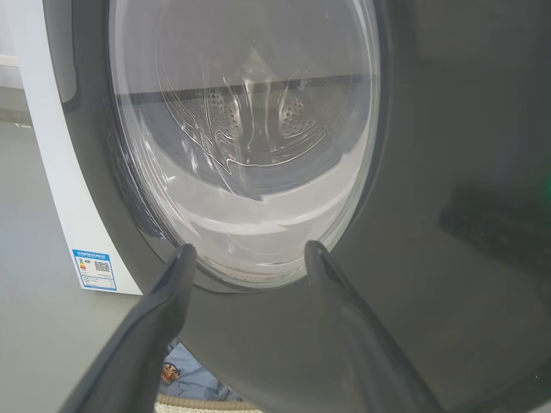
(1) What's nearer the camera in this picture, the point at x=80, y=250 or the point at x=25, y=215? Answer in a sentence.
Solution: The point at x=80, y=250 is in front.
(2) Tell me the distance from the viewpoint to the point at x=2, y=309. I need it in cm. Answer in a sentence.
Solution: I'd estimate 48.7 centimeters.
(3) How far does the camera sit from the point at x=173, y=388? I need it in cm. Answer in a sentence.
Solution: I'd say 41.7 centimeters.
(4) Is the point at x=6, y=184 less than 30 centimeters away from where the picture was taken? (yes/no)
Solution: No.
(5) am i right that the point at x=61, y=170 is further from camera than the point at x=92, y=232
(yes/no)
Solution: No.
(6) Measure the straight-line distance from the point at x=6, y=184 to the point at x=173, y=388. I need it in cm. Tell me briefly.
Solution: ~79.3 centimeters
